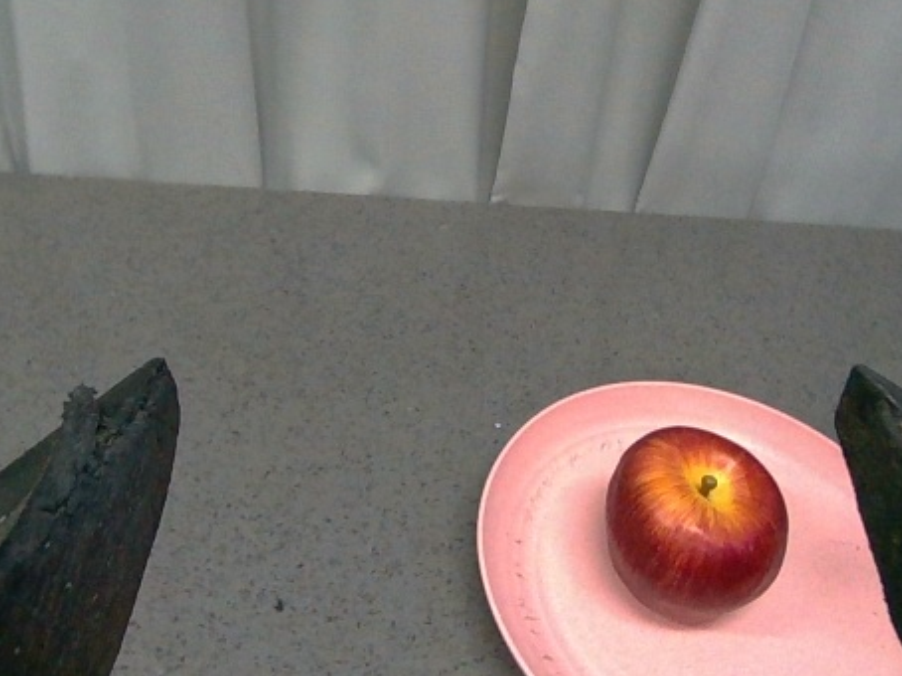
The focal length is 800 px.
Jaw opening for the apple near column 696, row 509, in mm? 77 millimeters
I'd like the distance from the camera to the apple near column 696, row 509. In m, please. 0.339 meters
